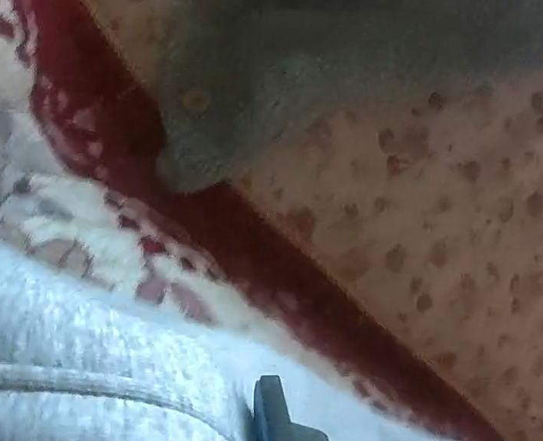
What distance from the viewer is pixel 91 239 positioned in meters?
0.344

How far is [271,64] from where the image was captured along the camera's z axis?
1.437ft

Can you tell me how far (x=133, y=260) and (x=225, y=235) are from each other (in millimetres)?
126

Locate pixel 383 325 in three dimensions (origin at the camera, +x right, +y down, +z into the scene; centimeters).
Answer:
(13.2, 12.0, 52.7)

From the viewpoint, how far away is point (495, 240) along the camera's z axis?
0.551 m

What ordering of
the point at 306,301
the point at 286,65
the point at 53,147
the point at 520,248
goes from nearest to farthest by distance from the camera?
the point at 53,147, the point at 286,65, the point at 306,301, the point at 520,248

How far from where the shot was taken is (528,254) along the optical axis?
22.20 inches

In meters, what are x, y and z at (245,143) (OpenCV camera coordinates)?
(-0.024, -0.075, 0.453)

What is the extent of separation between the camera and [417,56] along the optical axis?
1.544ft

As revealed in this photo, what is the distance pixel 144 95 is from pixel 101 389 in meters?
0.406

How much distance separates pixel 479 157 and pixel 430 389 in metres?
0.290

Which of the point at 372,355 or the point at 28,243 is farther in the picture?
the point at 372,355

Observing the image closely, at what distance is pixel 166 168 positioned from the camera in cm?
44.0

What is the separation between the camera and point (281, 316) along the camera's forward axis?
443mm

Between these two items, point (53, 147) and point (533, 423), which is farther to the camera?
point (533, 423)

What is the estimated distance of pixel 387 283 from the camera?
0.523 meters

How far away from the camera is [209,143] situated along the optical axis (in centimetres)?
44.5

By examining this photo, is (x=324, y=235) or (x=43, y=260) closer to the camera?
(x=43, y=260)

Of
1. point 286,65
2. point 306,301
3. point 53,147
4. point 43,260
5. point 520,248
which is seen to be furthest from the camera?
point 520,248

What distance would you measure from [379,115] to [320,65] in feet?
0.366

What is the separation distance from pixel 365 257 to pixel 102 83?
0.333 m

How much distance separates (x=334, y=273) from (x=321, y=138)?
14.6 centimetres

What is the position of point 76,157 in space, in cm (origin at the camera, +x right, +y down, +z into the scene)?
(-17.2, -6.0, 39.2)
